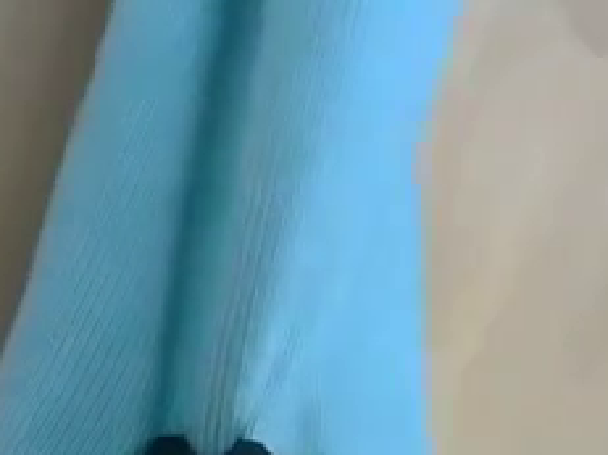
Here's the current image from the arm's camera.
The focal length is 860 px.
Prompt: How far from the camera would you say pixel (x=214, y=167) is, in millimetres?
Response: About 118 mm

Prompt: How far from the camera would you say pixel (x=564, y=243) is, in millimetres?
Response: About 232 mm

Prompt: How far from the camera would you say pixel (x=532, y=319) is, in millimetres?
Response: About 231 mm

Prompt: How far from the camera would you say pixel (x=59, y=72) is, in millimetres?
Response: About 119 mm

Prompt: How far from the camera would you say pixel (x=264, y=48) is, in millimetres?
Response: About 121 mm

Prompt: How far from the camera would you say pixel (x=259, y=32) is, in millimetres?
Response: About 122 mm

